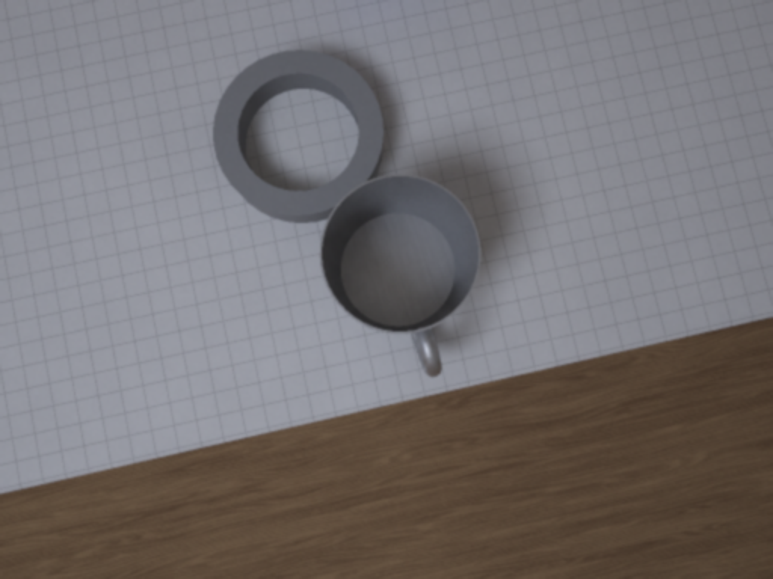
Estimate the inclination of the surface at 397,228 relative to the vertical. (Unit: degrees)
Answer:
90 deg
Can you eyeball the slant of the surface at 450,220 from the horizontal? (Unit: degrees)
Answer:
85 deg
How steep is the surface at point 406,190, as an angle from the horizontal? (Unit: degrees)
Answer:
87 deg
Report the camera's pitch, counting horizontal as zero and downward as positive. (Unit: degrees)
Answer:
85 deg
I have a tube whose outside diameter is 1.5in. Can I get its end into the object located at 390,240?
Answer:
yes
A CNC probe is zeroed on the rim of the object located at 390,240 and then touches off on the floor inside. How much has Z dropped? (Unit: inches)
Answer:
2.7in
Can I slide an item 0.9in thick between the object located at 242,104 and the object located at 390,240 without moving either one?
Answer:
no
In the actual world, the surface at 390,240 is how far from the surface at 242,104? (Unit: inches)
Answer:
5.0in
